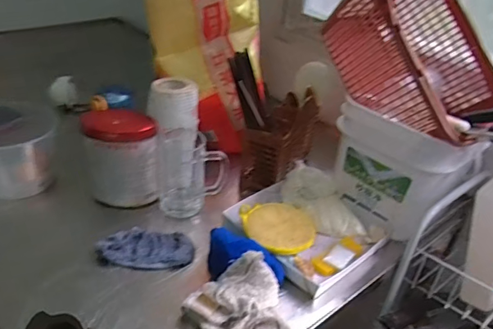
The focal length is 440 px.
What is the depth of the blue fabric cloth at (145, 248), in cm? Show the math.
Edge pixels: (95, 243), (194, 256)
Real size ≈ 15.5 cm
Size in pixels = √((194 - 95)² + (256 - 243)²) = 100 px
Distance = focal length · real size / size in pixels = 440 · 15.5 / 100 = 68.2 cm
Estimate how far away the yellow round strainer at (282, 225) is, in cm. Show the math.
Edge pixels: (243, 229), (316, 229)
Real size ≈ 11.5 cm
Size in pixels = 316 - 243 = 73 px
Distance = focal length · real size / size in pixels = 440 · 11.5 / 73 = 69.3 cm
